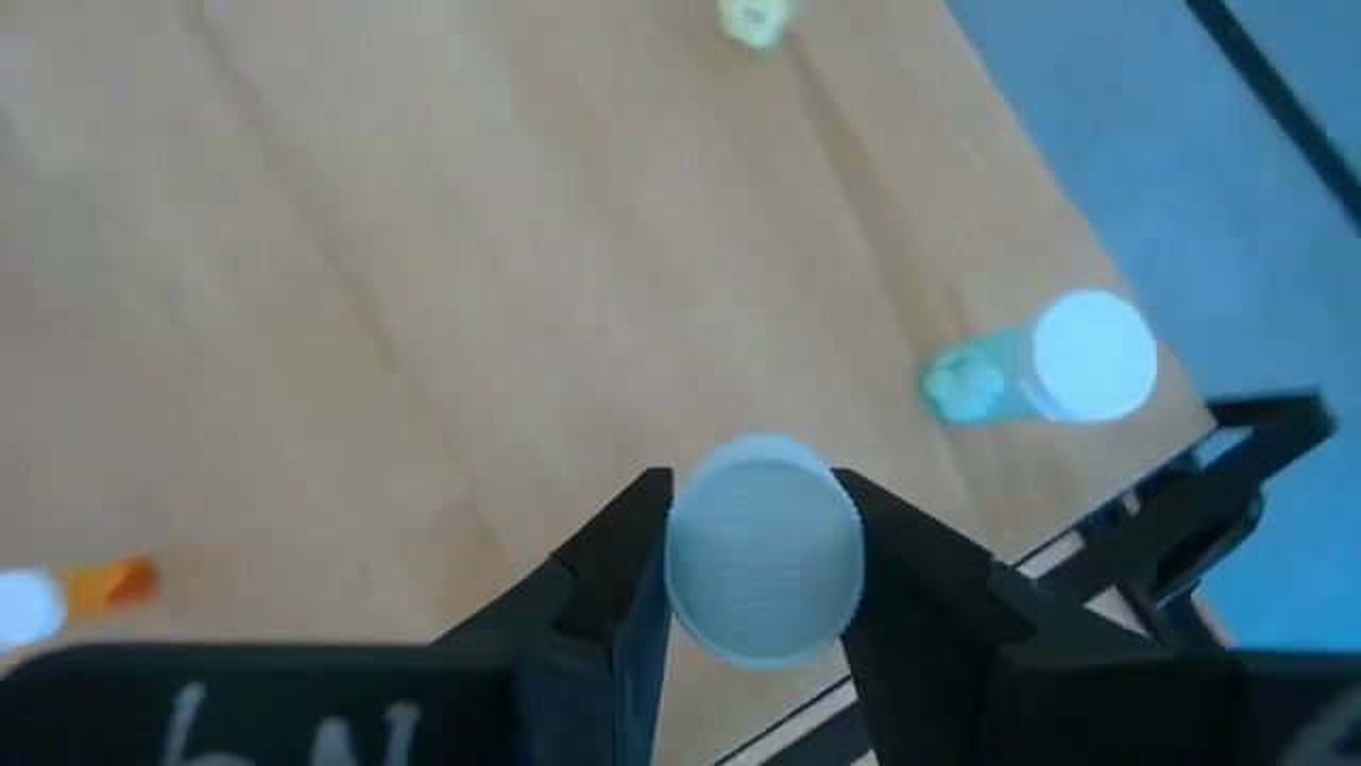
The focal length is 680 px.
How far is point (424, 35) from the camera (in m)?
0.194
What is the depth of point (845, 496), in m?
0.081
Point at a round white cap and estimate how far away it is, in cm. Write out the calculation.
Location: (1094, 339)
Opposite edges: (1095, 290), (1095, 420)
Size in the image = 420 - 290 = 130 px
Physical size ≈ 2.7 cm
Depth = focal length * physical size / size in the image = 680 * 2.7 / 130 = 14.1 cm
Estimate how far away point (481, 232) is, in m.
0.190
